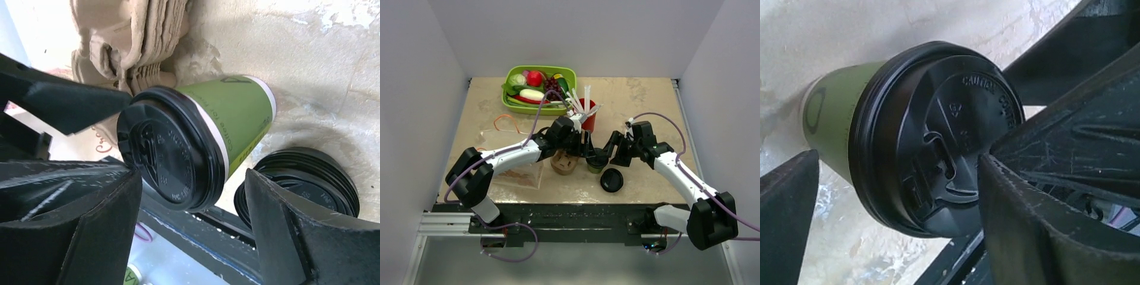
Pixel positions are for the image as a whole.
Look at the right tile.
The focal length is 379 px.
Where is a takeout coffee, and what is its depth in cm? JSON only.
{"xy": [892, 139], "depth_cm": 14.3}
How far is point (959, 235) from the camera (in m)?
0.163
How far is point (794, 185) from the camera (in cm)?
11.5
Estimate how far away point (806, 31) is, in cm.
23.9
